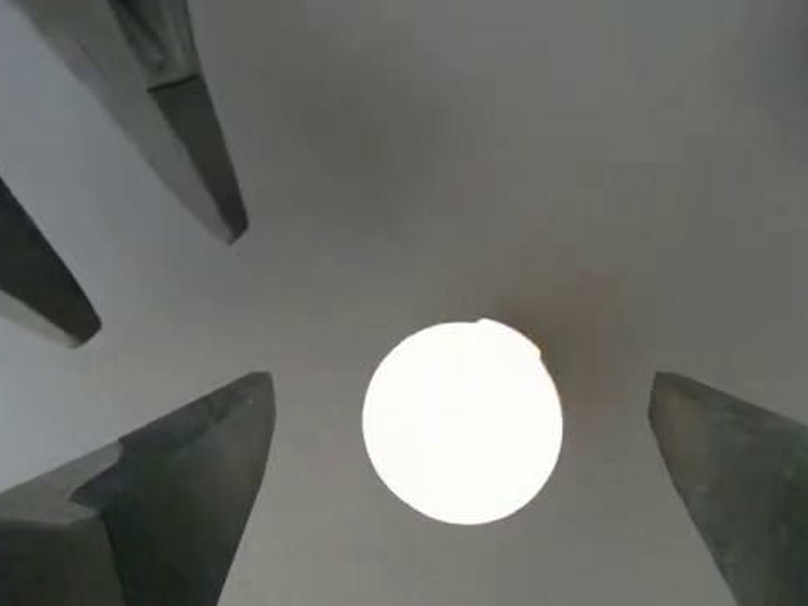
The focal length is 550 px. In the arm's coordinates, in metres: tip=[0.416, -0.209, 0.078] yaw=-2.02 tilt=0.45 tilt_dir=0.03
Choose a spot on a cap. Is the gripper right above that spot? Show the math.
Cap: pixel (462, 419)
Going straight down, the gripper lands at: (477, 396)
Gap right in the image ≈ -0.004 m
Gap up in the image ≈ -0.005 m
Image right, in the arm's axes = (cos(yaw), sin(yaw)) = (cos(-2.02), sin(-2.02)) = (-0.434, -0.901)
Image up, in the arm's axes = (-sin(yaw), cos(yaw)) = (0.901, -0.434)
Move = gap right × image right + gap up × image up = -0.004 × (-0.434, -0.901) + (-0.005) × (0.901, -0.434) = (-0.003, 0.006) m
New position = tip + move = (0.416, -0.209) + (-0.003, 0.006) = (0.413, -0.203) m
Distance to move = √((-0.003)² + 0.006²) = 0.007 m
Lined up (within 0.02 m)? 0.007 < 0.02, so yes
